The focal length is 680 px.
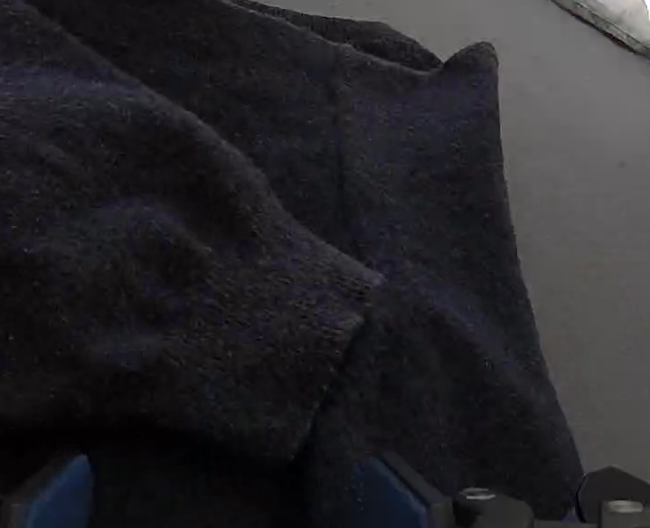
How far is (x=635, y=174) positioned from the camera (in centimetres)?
47.4

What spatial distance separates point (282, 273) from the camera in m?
0.191

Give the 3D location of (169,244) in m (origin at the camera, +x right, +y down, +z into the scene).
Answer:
(-0.041, -0.005, 0.176)

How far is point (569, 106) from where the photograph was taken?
0.466 metres

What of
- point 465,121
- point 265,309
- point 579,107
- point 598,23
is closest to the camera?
point 265,309

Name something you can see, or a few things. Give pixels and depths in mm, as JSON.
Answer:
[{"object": "dark navy knitted garment", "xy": [138, 209], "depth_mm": 178}]

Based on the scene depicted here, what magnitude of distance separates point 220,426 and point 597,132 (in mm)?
407

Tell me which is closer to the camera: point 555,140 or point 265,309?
point 265,309

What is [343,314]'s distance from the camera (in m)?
0.192

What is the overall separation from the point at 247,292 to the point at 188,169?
40 mm

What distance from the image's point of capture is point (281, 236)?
19.7cm

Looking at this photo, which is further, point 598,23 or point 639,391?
point 598,23

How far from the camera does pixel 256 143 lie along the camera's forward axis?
0.245 m

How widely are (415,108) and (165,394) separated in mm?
183

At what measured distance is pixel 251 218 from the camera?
0.638 ft

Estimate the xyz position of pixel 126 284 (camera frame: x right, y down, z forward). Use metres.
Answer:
(-0.051, 0.005, 0.167)

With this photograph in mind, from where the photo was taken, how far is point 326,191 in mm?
249

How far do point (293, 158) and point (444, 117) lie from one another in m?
0.083
